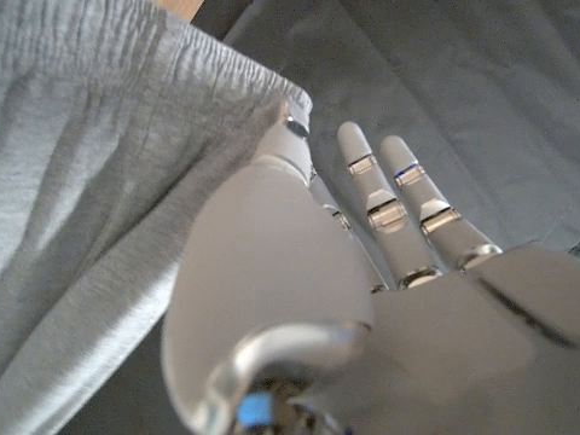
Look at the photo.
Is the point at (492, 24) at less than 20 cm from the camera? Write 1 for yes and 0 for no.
0
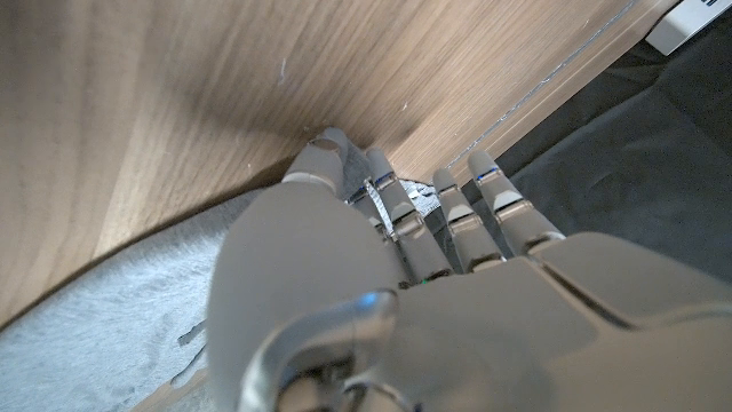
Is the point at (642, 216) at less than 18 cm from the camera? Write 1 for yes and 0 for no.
0
